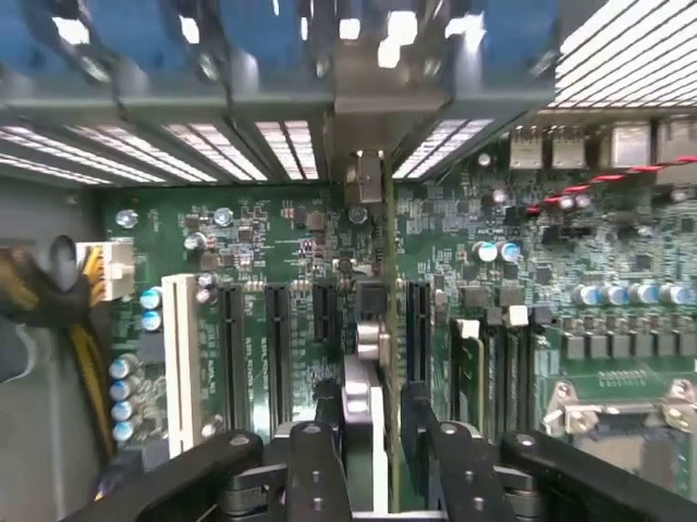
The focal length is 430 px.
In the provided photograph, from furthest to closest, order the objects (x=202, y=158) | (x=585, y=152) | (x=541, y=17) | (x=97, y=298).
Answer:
(x=585, y=152) > (x=97, y=298) > (x=202, y=158) > (x=541, y=17)

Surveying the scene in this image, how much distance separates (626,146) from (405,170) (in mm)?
86

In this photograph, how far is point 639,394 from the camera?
19.6 centimetres

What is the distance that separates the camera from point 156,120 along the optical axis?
0.089 meters

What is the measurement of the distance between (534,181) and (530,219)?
1.7 centimetres

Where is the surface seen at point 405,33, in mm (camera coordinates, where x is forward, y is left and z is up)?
(76, -10, 42)

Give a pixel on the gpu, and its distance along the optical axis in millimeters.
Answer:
(368, 337), 132 millimeters

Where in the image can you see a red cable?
(644, 169)

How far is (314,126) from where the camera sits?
0.097 metres

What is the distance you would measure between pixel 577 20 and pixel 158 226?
0.169 m

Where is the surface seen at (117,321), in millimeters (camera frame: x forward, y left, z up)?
(187, 101, -24)

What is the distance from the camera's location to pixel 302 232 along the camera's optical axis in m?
0.188

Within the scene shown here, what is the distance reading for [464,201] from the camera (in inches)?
7.47

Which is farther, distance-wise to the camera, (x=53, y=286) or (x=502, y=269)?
(x=502, y=269)

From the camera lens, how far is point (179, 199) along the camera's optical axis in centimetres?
18.6

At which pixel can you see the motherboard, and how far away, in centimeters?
(271,249), 18.8 centimeters

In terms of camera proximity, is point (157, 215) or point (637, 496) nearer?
point (637, 496)

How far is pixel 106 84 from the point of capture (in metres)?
0.077

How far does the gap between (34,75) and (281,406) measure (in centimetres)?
15.2

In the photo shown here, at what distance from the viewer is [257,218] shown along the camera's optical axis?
0.187 meters
